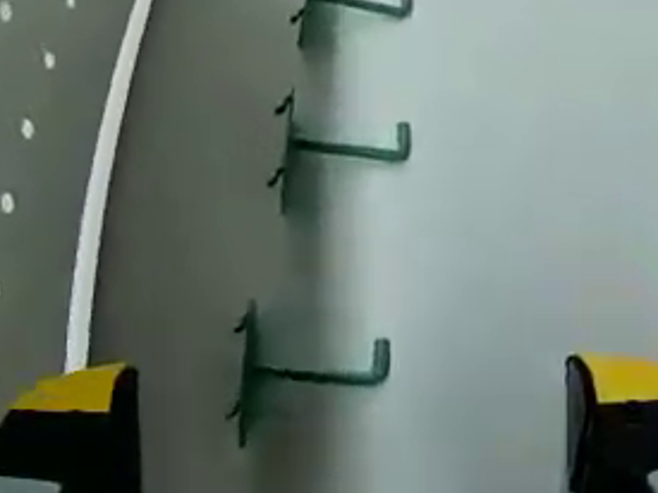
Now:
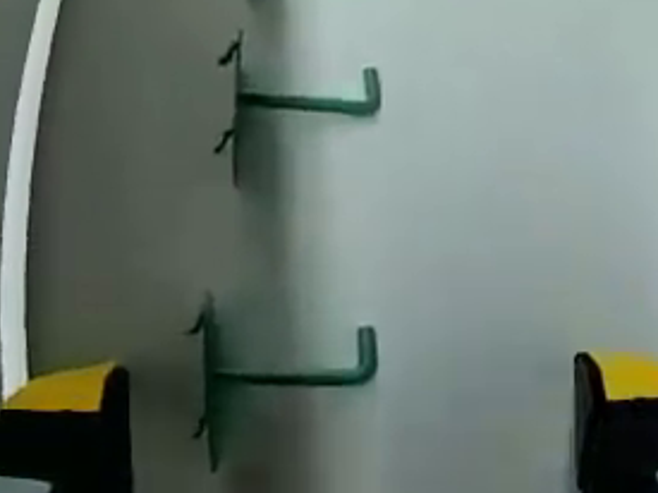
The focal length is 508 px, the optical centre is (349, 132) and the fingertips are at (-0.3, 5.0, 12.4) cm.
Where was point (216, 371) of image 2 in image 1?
[254, 365]
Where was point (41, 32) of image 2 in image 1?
[120, 79]
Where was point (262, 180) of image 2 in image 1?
[306, 211]
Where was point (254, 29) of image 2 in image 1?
[306, 85]
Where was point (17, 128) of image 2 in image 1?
[96, 159]
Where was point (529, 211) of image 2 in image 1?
[539, 248]
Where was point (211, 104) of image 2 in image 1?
[266, 145]
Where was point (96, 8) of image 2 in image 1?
[172, 58]
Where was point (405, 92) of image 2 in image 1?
[439, 138]
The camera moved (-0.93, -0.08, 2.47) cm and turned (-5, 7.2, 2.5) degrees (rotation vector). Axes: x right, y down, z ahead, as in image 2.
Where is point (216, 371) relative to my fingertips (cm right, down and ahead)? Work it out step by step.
Same point in image 1: (254, 365)
Lens distortion: noticeable, but triangulation still works here
Corrected for the turn = (254, 365) rotated by (5, -7.2, -2.5) degrees = (200, 325)
Shift in y = 325 - 371 = -46 px
Pixels from centre = 325 - 132 = 193 px
Depth = (focal length * move down - pixels from centre * move ahead) / shift = (508 * (-0.08) - 193 * 2.47) / (-46) = (-40.64 - 476.71) / (-46) = -517.35 / (-46) = 11.2 cm
Right of the camera ≈ -3.3 cm
Down from the camera ≈ 5.8 cm
Offset = (right, down, depth) - fingertips = (-3.3, 5.8, 11.2) - (-0.3, 5.0, 12.4) = (-3.0, 0.8, -1.2) cm
Would the fingertips close on that exact spot? maybe
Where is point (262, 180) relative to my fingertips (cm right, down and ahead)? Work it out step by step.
Same point in image 1: (306, 211)
Lens distortion: too large to triangulate
Estimated depth ≈ 13.8 cm
Right of the camera = (x - centre x) * depth / focal length = (262 - 349) * 13.8 / 508 = -2.4 cm
Down from the camera = (y - centre y) * depth / focal length = (180 - 132) * 13.8 / 508 = 1.3 cm
Offset = (right, down, depth) - fingertips = (-2.4, 1.3, 13.8) - (-0.3, 5.0, 12.4) = (-2.1, -3.7, 1.4) cm
Would the fingertips close on that exact spot? no
